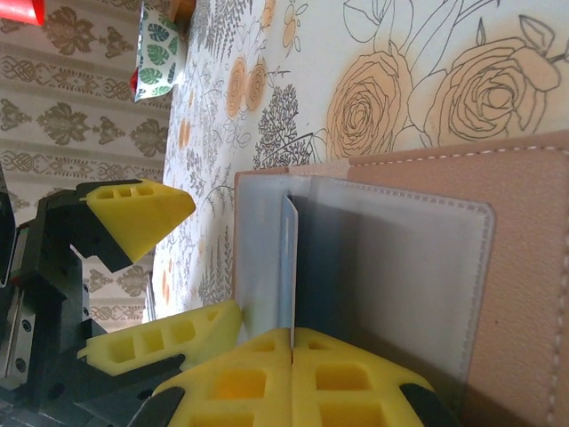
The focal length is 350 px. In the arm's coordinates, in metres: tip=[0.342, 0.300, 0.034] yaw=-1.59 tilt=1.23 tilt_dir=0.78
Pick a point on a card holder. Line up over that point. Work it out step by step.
Card holder: pixel (524, 267)
Spot straight below the gripper: (348, 342)
Error right in the image ≈ 0.054 m
Error up in the image ≈ 0.016 m
Image right, in the arm's axes = (cos(yaw), sin(yaw)) = (cos(-1.59), sin(-1.59)) = (-0.019, -1.000)
Image up, in the arm's axes = (-sin(yaw), cos(yaw)) = (1.000, -0.019)
Move = error right · image right + error up · image up = 0.054 · (-0.019, -1.000) + 0.016 · (1.000, -0.019) = (0.015, -0.054) m
Target = tip + move = (0.342, 0.300) + (0.015, -0.054) = (0.357, 0.246) m
Distance to move = √(0.015² + (-0.054)²) = 0.056 m
Lined up before moving (within 0.02 m)? 0.056 ≥ 0.02, so no
